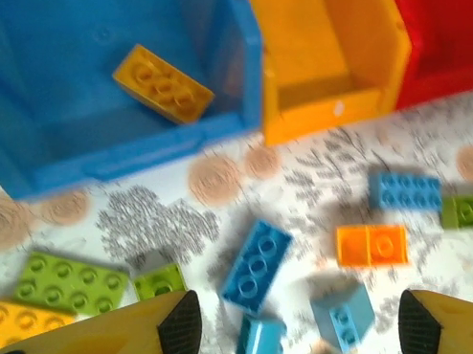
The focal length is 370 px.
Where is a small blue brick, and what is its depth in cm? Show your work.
Location: (252, 276)
Edges: (237, 305), (276, 228)
Size in pixels = sqrt((276 - 237)^2 + (305 - 228)^2) = 86 px
True size: about 6.3 cm
Distance from the camera = focal length * true size / size in pixels = 370 * 6.3 / 86 = 27.1 cm
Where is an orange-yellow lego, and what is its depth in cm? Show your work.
Location: (151, 80)
Edges: (122, 61), (202, 113)
Size in pixels = sqrt((202 - 122)^2 + (113 - 61)^2) = 95 px
True size: about 6.7 cm
Distance from the camera = focal length * true size / size in pixels = 370 * 6.7 / 95 = 26.1 cm
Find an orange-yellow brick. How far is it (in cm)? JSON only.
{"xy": [9, 323], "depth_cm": 22.4}
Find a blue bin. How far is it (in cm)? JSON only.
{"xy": [69, 6], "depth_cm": 28.0}
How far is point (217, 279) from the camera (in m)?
0.285
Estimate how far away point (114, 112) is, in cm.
27.7
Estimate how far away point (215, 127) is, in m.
0.246
